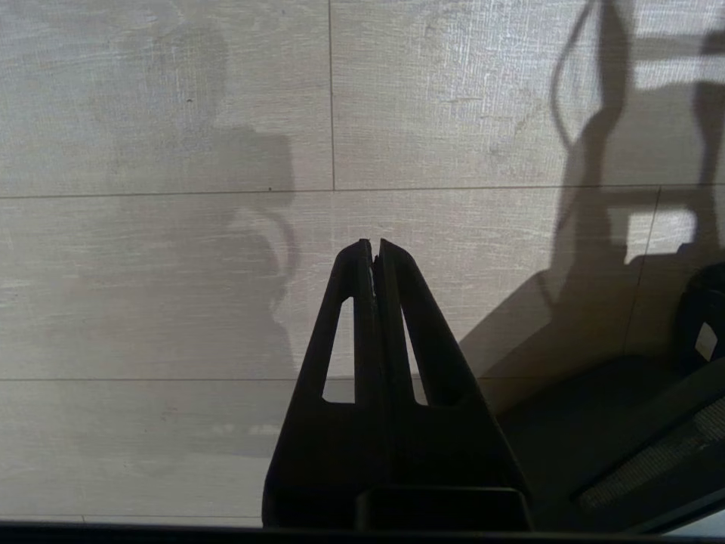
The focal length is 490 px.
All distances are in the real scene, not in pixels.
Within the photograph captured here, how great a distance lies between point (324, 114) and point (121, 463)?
0.444m

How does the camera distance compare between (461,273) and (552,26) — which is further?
(461,273)

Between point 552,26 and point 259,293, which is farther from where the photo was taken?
point 259,293

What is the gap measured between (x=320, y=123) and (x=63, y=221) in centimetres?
25.1

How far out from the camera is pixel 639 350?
1.630 feet

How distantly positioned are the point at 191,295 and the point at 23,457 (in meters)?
0.304

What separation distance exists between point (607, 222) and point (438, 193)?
0.153m

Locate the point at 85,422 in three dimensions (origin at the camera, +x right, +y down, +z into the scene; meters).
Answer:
(-0.302, 0.164, 0.516)

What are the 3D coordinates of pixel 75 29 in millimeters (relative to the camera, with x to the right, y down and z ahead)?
(-226, -191, 374)

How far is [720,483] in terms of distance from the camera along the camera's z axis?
0.846ft

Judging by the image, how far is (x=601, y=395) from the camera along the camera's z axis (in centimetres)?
45.3

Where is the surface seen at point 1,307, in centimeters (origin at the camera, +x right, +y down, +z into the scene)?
(-35.8, 3.5, 46.3)

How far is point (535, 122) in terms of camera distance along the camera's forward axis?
16.27 inches

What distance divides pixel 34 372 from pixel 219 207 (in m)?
0.278

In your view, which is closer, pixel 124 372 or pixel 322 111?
pixel 322 111

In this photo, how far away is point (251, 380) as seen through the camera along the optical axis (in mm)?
498

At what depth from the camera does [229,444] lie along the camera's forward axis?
1.734 feet

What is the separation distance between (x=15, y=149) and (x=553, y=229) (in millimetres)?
476

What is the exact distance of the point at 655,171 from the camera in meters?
0.432

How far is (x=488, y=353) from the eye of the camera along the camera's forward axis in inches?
19.48

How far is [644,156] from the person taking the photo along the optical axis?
42.7cm
